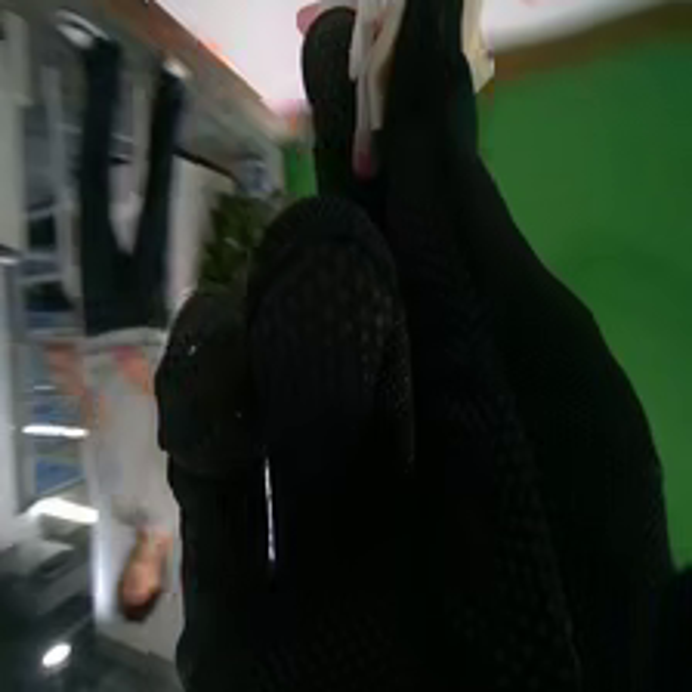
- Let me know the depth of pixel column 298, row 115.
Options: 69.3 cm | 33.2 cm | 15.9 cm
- 33.2 cm
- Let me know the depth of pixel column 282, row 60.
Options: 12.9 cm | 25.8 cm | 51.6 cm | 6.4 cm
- 25.8 cm
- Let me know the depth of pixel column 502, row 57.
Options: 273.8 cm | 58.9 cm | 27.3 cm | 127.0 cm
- 27.3 cm
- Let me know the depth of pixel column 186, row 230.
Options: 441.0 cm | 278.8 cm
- 278.8 cm
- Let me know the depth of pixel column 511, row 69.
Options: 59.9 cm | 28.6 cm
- 28.6 cm
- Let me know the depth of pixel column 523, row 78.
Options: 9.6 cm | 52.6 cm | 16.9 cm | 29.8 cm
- 29.8 cm
